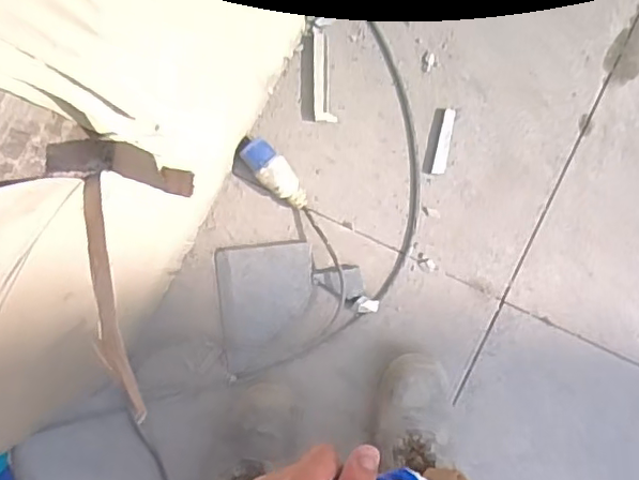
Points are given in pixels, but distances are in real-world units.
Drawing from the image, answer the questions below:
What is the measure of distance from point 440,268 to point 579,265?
208 mm

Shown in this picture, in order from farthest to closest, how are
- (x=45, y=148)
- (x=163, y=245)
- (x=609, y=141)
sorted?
(x=609, y=141) > (x=163, y=245) > (x=45, y=148)

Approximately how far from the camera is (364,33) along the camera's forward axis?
36.47 inches

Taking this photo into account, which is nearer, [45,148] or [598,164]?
[45,148]

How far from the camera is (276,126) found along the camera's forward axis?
0.934m

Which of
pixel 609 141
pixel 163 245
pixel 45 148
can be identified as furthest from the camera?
pixel 609 141

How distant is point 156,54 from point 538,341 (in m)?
0.701

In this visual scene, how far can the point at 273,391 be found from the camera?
927 millimetres

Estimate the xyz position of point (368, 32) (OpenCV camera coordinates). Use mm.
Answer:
(73, -306, 927)

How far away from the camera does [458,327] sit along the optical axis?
0.933 metres

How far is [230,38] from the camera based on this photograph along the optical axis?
0.697 m

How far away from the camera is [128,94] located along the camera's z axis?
1.543 feet

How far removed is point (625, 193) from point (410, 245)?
33.1 centimetres

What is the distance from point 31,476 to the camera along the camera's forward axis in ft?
3.138

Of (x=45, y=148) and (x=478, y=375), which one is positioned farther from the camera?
(x=478, y=375)

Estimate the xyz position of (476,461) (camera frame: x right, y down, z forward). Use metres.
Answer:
(0.238, 0.335, 0.947)

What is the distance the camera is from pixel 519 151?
0.936 metres

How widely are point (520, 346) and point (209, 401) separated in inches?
18.84

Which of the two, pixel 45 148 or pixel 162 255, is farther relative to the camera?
pixel 162 255

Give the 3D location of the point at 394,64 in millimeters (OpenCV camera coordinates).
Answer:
(111, -258, 925)

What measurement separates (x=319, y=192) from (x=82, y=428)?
506 millimetres

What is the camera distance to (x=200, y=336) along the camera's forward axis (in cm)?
94.2

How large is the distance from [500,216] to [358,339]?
281mm
